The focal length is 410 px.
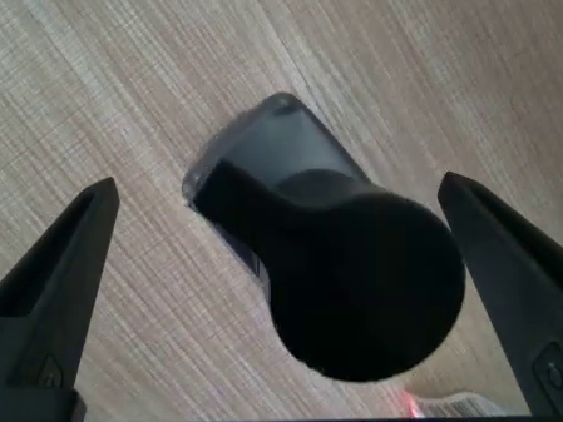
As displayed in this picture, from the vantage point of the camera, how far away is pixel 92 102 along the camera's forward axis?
16.7 cm

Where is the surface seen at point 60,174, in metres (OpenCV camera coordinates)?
(-0.096, -0.016, 0.171)

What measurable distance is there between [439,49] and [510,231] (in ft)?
0.36

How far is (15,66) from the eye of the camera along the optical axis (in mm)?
159

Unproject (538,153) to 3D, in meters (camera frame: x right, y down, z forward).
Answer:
(0.118, -0.027, 0.199)

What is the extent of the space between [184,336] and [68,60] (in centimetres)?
13.5

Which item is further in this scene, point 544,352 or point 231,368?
point 231,368

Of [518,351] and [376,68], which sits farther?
[376,68]

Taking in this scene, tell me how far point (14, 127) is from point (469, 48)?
0.649ft

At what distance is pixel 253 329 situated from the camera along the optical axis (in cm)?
20.1

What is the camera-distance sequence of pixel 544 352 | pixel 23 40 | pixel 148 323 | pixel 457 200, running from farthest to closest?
1. pixel 148 323
2. pixel 23 40
3. pixel 457 200
4. pixel 544 352

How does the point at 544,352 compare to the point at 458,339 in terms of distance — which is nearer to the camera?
the point at 544,352

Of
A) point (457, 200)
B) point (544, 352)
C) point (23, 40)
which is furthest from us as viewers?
point (23, 40)

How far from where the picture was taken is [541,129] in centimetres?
19.7

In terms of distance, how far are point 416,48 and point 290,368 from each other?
0.16 m

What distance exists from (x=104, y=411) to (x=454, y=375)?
179mm

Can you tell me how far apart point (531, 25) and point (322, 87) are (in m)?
0.10

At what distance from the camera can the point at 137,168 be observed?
17.6 centimetres

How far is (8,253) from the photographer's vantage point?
0.17m

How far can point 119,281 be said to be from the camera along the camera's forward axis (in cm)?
18.5

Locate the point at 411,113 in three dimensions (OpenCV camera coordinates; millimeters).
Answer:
(56, -43, 183)

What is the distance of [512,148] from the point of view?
196 mm

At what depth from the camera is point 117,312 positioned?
188 millimetres
